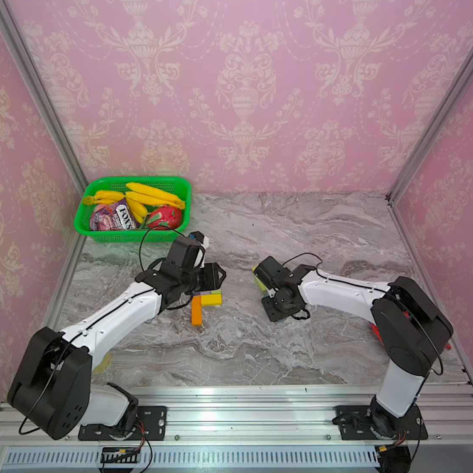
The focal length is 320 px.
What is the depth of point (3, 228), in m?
0.794
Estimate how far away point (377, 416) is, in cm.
65.9
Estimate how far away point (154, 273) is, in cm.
63.8
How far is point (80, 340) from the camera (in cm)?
45.6
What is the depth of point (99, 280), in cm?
100.4
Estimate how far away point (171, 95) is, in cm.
94.3
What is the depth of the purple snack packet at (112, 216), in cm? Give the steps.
Opposite edges: (91, 218), (134, 213)
Actual span ≈ 13.9 cm
Span in pixels = sqrt((134 - 91)^2 + (218 - 213)^2) = 43 px
Distance = focal length * actual span / span in pixels = 320 * 13.9 / 43 = 103.4 cm
